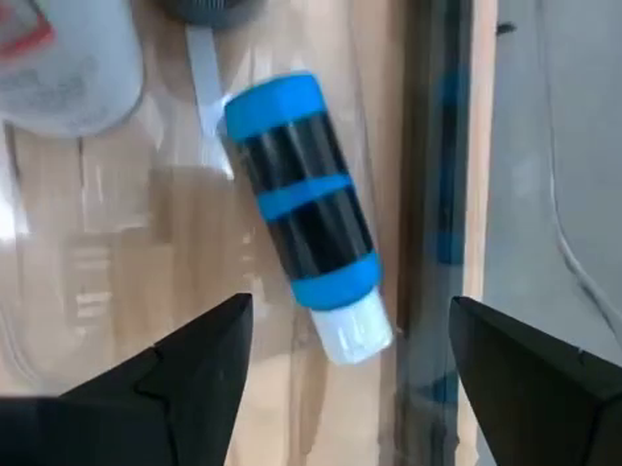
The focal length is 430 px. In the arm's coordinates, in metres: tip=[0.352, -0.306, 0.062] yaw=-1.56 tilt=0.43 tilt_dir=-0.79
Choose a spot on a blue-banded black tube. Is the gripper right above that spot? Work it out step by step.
Blue-banded black tube: at (305, 215)
Going straight down, the gripper lands at: (308, 287)
Gap right in the image ≈ -0.003 m
Gap up in the image ≈ 0.024 m
Image right, in the arm's axes = (cos(yaw), sin(yaw)) = (cos(-1.56), sin(-1.56)) = (0.011, -1.000)
Image up, in the arm's axes = (-sin(yaw), cos(yaw)) = (1.000, 0.011)
Move = gap right × image right + gap up × image up = -0.003 × (0.011, -1.000) + 0.024 × (1.000, 0.011) = (0.024, 0.003) m
New position = tip + move = (0.352, -0.306) + (0.024, 0.003) = (0.376, -0.303) m
Distance to move = √(0.024² + 0.003²) = 0.024 m
Lined up (within 0.02 m)? 0.024 ≥ 0.02, so no
